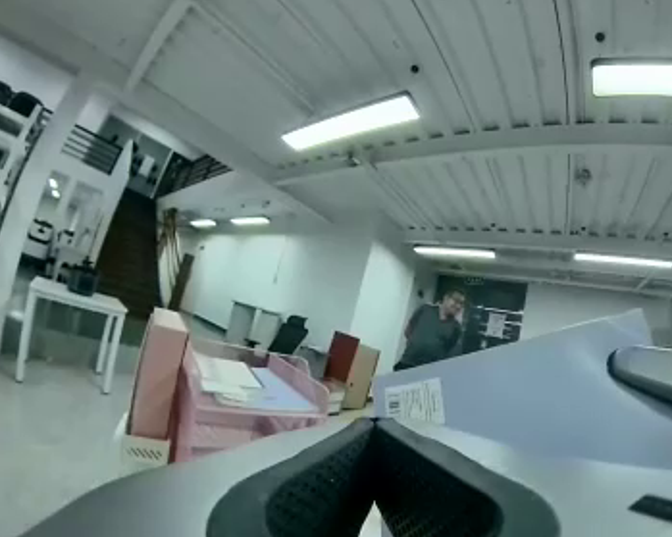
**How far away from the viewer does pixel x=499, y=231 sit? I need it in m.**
Around 3.659 m.

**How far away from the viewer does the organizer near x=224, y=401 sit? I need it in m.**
Around 0.430 m.

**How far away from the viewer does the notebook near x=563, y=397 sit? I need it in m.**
Around 0.158 m.

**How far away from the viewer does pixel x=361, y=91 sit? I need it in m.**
Around 2.109 m.

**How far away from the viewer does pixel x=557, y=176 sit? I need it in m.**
Around 2.194 m.

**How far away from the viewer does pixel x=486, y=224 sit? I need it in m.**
Around 3.611 m.

